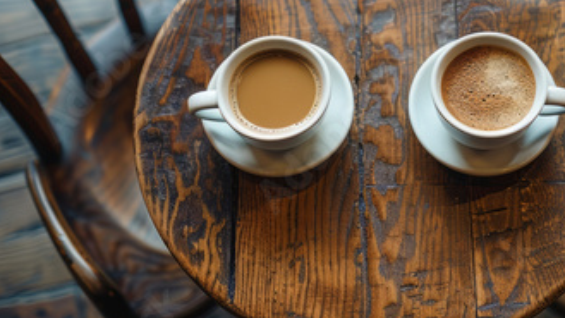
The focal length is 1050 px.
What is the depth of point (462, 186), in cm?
104.2
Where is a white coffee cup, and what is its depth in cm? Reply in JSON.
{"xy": [514, 131], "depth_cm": 97.6}
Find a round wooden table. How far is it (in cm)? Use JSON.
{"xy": [382, 179], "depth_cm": 104.7}
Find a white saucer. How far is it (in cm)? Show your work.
Position in the image: (466, 153)
Opposite edges: (409, 109), (534, 159)
Size in pixels = √((534 - 409)² + (159 - 109)²) = 135 px
Actual size ≈ 13.2 cm
Depth = focal length × actual size / size in pixels = 1050 × 13.2 / 135 = 102.7 cm
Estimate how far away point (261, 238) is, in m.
1.027
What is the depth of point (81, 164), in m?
1.235
